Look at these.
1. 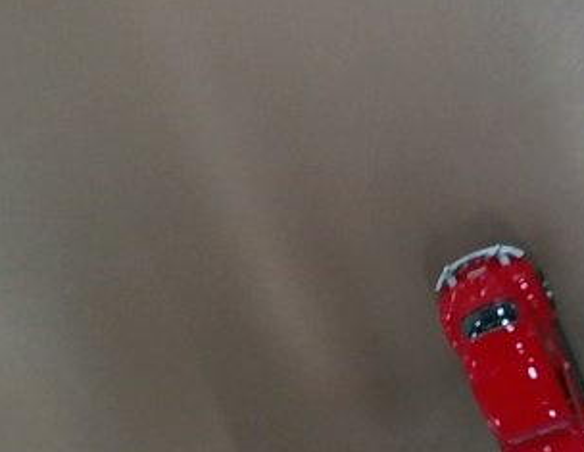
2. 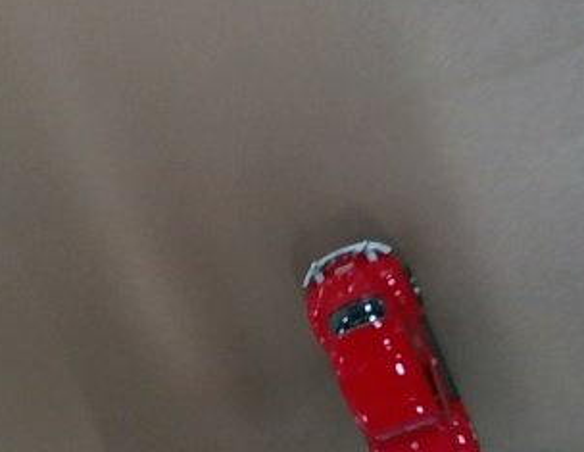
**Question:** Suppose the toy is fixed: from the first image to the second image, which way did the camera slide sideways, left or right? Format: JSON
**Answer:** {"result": "right"}

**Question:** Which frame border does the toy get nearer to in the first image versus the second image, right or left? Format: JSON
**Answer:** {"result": "right"}

